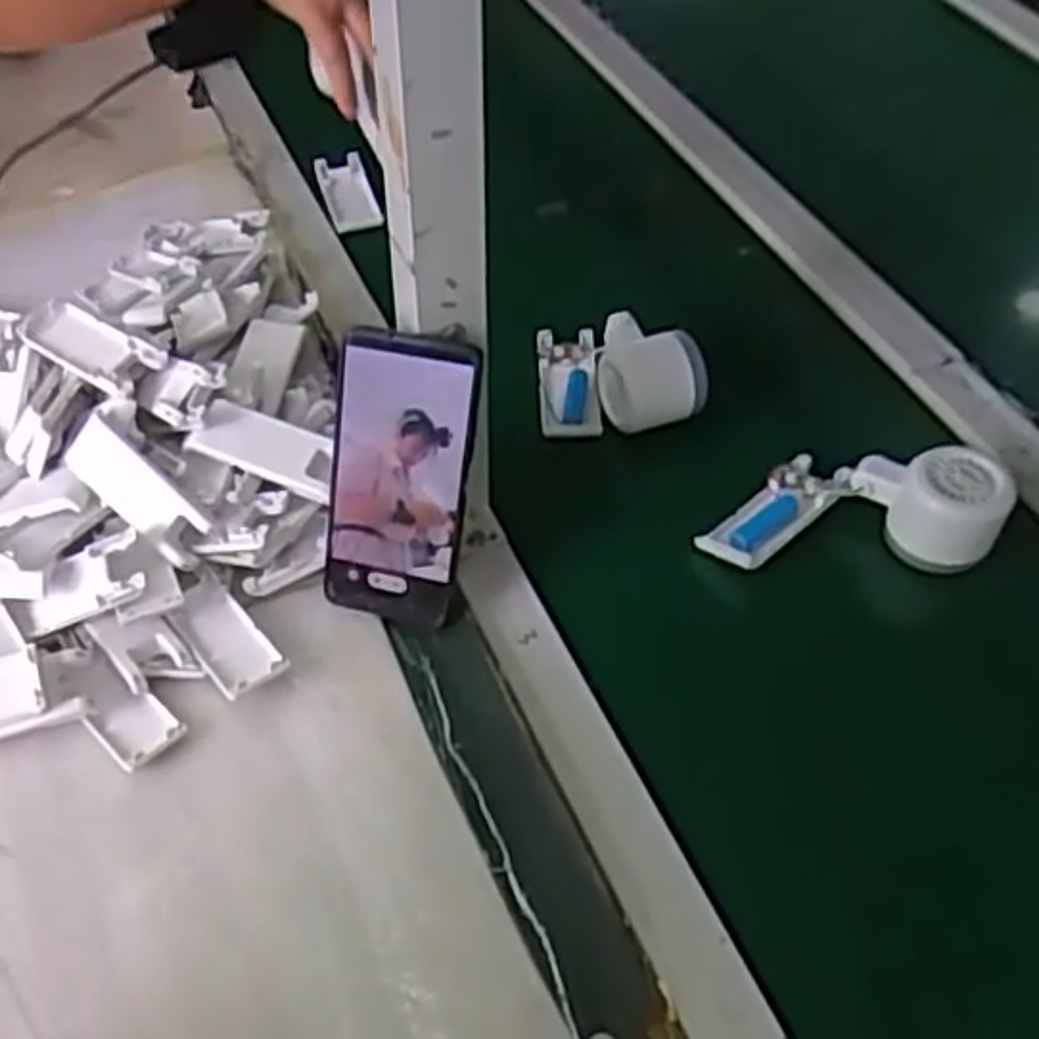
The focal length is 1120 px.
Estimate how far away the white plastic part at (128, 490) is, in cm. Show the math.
Edge pixels: (71, 441), (196, 560)
Actual size across the line of sight ≈ 10.2 cm
Size in pixels = √((196 − 71)² + (560 − 441)²) = 173 px
Distance from the camera = focal length × actual size / size in pixels = 1120 × 10.2 / 173 = 66.0 cm
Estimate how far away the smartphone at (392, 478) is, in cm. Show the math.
Edge pixels: (416, 335), (382, 619)
Actual size across the line of sight ≈ 16.1 cm
Size in pixels = √((416 − 382)² + (619 − 335)²) = 286 px
Distance from the camera = focal length × actual size / size in pixels = 1120 × 16.1 / 286 = 63.0 cm
